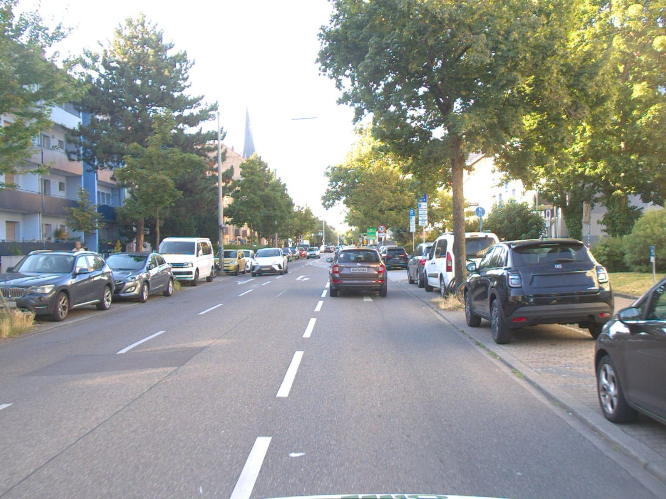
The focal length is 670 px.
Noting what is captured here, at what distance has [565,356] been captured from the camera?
8.95 m

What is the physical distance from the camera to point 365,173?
5411 cm

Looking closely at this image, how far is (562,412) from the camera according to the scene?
625cm

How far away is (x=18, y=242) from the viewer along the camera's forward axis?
40.5 m

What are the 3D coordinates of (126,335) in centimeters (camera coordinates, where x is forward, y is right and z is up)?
(1244, -376, -150)

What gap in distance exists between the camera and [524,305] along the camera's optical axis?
383 inches

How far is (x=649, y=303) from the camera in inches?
209

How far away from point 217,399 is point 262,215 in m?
54.8

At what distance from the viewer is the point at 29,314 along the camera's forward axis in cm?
1466

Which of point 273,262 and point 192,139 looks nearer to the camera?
point 273,262

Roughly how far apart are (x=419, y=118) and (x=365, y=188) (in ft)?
109

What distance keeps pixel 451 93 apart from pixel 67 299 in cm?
1020

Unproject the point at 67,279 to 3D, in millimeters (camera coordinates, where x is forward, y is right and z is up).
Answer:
(16032, -6222, -671)

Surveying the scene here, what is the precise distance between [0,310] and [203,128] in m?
28.5

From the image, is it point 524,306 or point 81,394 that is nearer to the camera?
point 81,394

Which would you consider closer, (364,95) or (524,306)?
(524,306)

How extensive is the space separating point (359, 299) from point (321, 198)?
150 feet

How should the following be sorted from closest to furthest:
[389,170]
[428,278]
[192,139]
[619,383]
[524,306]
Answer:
[619,383] → [524,306] → [428,278] → [192,139] → [389,170]

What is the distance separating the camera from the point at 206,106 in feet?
144

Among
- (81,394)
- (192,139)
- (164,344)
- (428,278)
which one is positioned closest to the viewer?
(81,394)

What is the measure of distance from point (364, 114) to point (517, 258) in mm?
10975

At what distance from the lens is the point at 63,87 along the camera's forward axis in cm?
1393

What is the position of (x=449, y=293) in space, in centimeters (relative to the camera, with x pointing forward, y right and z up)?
(1729, 302, -109)
